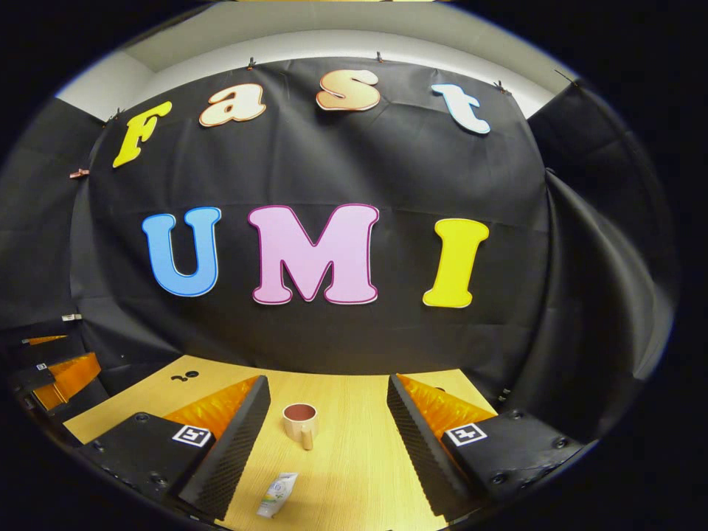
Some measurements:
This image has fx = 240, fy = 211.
What's the distance to the point at <425, 279> from the camera position?
64.9 cm, roughly.
how far is it the point at <470, 249> to the point at <421, 237>
About 15.7 cm apart.
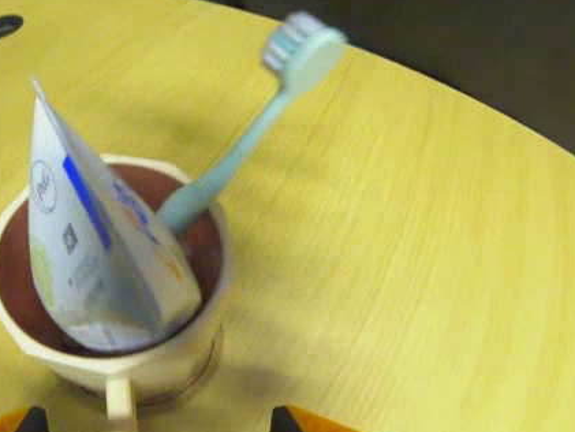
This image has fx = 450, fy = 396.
What's the distance to the point at <8, 18> from the camera position?
34.7 cm, roughly.
how far is it the point at <280, 155> to the point at <155, 58>
About 15.0 cm apart.
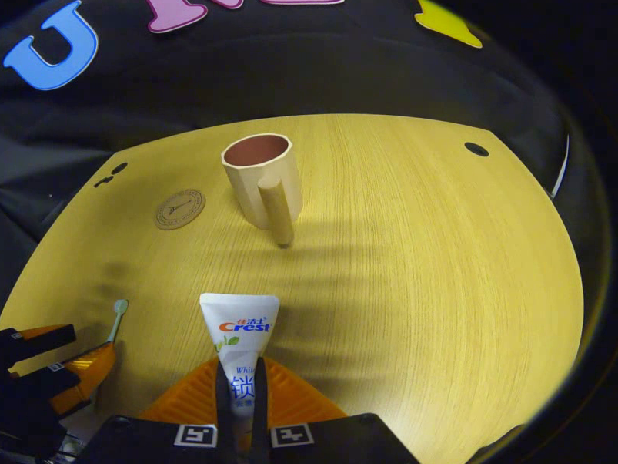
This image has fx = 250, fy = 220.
What's the distance to the point at <103, 383> from the camera position?
16.0 cm, roughly.
how far is it the point at <248, 398> to the point at <408, 306>
About 18.3 cm apart.
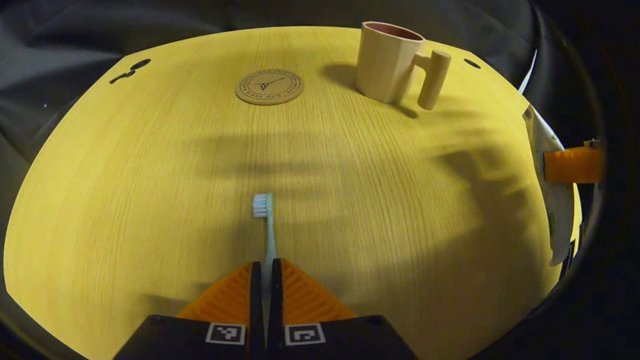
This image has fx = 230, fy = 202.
What's the distance to the point at <435, 220> from the camera position?
17.9 cm, roughly.
how far is it the point at <432, 241> to the point at <435, 220>
About 2.2 cm apart.
